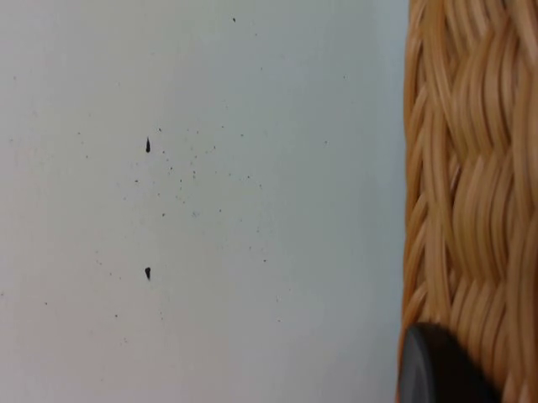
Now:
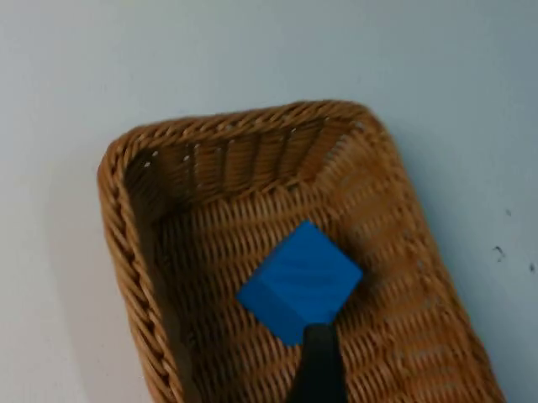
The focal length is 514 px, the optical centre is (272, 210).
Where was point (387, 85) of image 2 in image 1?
out of view
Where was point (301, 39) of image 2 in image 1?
out of view
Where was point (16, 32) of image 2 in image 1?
out of view
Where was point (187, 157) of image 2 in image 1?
out of view
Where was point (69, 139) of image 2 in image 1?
out of view
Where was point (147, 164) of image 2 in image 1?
out of view
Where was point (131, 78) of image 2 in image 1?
out of view
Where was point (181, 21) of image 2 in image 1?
out of view
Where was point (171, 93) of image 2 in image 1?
out of view
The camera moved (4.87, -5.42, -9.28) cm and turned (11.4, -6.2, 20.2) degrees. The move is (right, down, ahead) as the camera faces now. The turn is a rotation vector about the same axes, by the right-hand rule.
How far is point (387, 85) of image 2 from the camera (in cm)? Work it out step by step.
Same point in image 1: out of view, so can't triangulate
Depth by eye ~ 49.9 cm
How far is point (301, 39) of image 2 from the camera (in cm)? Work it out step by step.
Same point in image 1: out of view, so can't triangulate
Depth by eye ~ 48.1 cm
